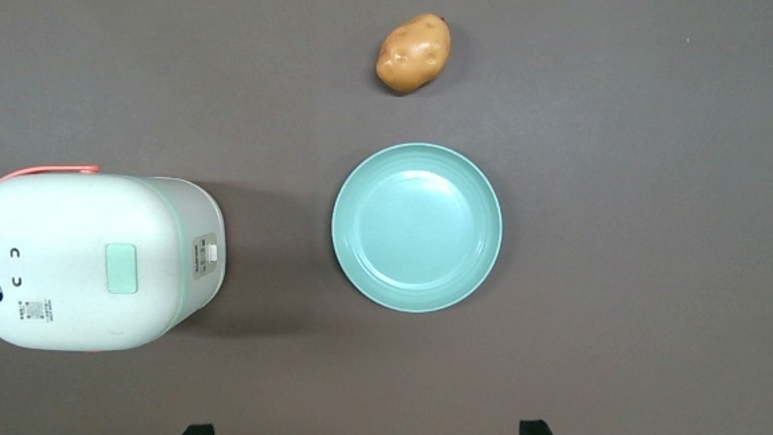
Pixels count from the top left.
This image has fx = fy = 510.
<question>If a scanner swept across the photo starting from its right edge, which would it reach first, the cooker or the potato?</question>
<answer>the potato</answer>
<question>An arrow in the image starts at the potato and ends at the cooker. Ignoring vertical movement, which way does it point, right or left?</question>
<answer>left</answer>
